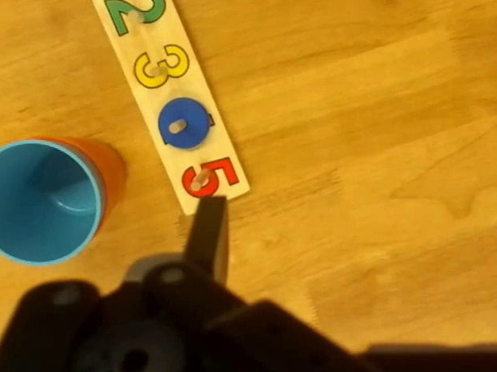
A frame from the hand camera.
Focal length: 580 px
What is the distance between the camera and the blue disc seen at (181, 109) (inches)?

17.3

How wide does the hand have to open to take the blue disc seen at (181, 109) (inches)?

1.6

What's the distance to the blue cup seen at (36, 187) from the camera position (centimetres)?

43.7

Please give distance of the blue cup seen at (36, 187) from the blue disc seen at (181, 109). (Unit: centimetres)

12.3

